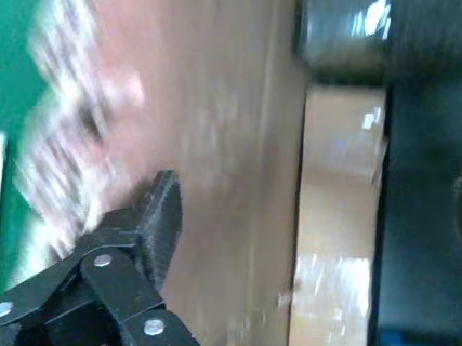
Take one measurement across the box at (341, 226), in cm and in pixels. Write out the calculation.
Real size ≈ 4.9 cm
Endpoints: (298, 223), (377, 229)
Size in the image = √((377 - 298)² + (229 - 223)²) = 79 px
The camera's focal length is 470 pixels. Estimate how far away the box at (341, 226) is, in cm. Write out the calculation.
Distance from the camera = focal length · real size / size in the image = 470 · 4.9 / 79 = 29.2 cm
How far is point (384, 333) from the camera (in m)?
0.331
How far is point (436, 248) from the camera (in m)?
0.321
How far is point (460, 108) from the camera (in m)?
0.314
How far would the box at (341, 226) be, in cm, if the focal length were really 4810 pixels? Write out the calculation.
Distance from the camera = focal length · real size / size in the image = 4810 · 4.9 / 79 = 298.3 cm
